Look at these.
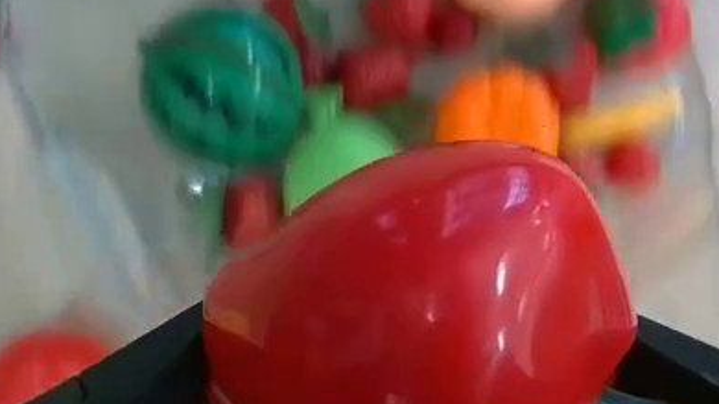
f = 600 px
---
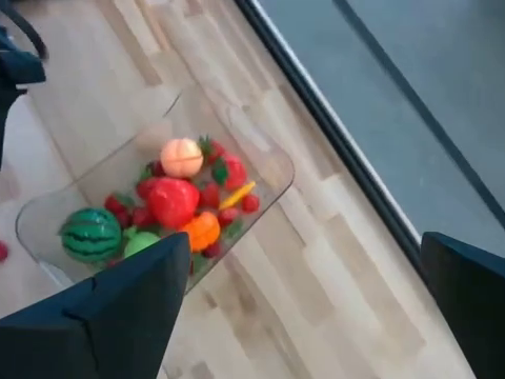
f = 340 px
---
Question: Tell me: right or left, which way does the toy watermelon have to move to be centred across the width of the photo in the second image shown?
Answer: Right.

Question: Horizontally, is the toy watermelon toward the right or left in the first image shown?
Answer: Left.

